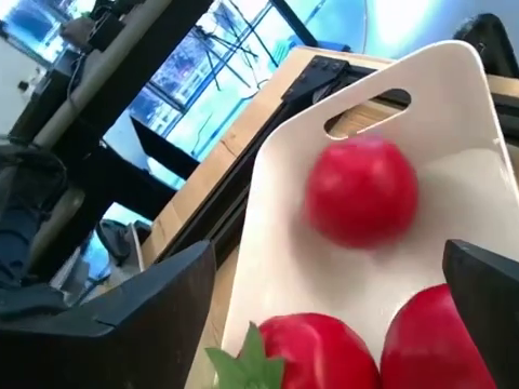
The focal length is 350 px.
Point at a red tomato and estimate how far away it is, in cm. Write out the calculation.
Pixel: (362, 184)
Opposite edges: (306, 191), (417, 191)
Apparent size = 417 - 306 = 111 px
True size ≈ 6.3 cm
Distance = focal length × true size / apparent size = 350 × 6.3 / 111 = 19.9 cm
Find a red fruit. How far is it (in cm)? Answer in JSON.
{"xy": [431, 360], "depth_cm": 11.3}
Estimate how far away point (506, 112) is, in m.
0.204
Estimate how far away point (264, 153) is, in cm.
22.9
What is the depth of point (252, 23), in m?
2.726
